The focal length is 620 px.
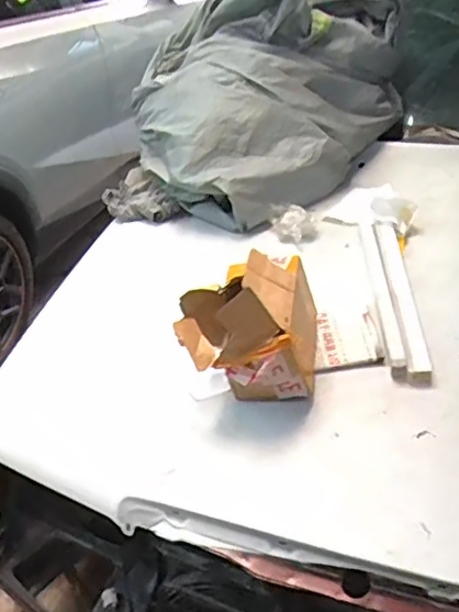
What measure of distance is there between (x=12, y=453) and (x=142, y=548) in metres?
0.28

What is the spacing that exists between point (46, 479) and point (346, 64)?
116.8 cm

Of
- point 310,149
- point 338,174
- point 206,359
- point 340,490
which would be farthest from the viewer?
point 338,174

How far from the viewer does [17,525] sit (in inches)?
52.57

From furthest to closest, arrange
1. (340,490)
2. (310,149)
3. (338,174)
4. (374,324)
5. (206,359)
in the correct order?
1. (338,174)
2. (310,149)
3. (374,324)
4. (206,359)
5. (340,490)

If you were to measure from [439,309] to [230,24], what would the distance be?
0.96m

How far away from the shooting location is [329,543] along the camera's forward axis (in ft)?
2.63

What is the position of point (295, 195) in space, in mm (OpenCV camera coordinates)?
(147, -246, 1367)

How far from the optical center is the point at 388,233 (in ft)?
4.12

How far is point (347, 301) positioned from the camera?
3.652 ft

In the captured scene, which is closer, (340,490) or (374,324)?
(340,490)

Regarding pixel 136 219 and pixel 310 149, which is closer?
pixel 310 149

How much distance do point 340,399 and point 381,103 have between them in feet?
3.16

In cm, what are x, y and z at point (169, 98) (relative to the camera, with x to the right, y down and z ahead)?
(-14.6, -50.7, 150.5)

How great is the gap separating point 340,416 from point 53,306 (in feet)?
2.62

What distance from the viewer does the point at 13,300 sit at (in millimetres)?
2492

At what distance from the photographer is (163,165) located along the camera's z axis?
1498 millimetres

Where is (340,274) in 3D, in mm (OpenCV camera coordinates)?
(213, -61, 1183)

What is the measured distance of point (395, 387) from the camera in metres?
0.96

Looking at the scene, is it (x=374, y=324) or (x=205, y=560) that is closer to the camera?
(x=205, y=560)

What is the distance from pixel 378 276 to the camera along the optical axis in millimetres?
1147

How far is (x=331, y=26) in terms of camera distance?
1580 mm

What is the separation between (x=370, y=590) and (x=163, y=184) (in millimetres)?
1046
